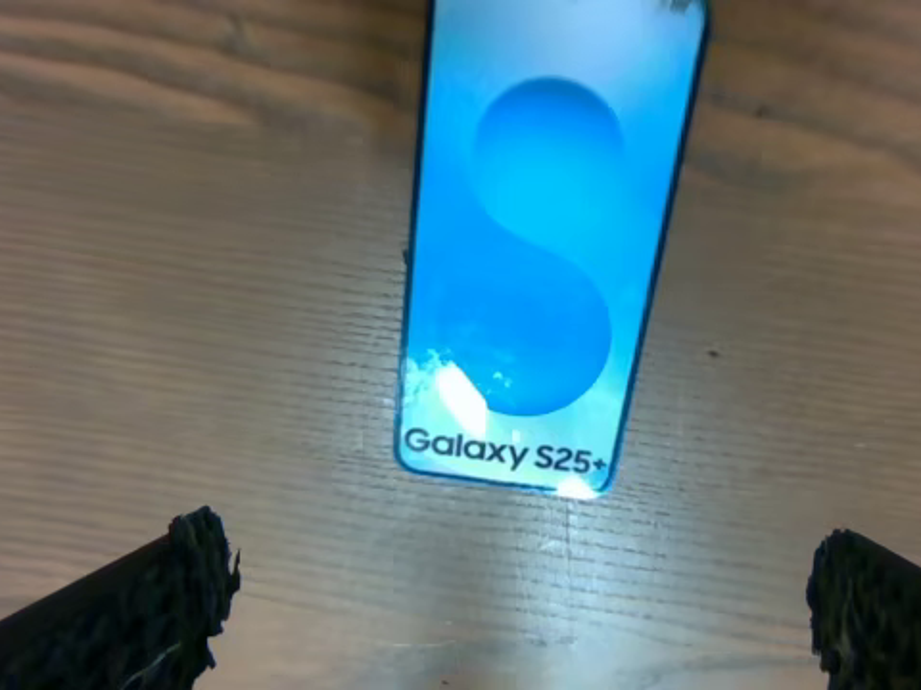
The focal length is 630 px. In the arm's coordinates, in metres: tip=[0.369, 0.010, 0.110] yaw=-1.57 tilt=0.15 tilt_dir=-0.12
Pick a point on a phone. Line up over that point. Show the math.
Phone: at (561, 77)
Where the gripper would land: (512, 351)
Offset right in the image ≈ 0.013 m
Offset up in the image ≈ 0.079 m
Image right, in the arm's axes = (cos(yaw), sin(yaw)) = (cos(-1.57), sin(-1.57)) = (0.001, -1.000)
Image up, in the arm's axes = (-sin(yaw), cos(yaw)) = (1.000, 0.001)
Move = offset right × image right + offset up × image up = 0.013 × (0.001, -1.000) + 0.079 × (1.000, 0.001) = (0.079, -0.013) m
New position = tip + move = (0.369, 0.010) + (0.079, -0.013) = (0.448, -0.003) m
Length of the move = √(0.079² + (-0.013)²) = 0.080 m
Lined up before the move (within 0.02 m)? 0.080 ≥ 0.02, so no
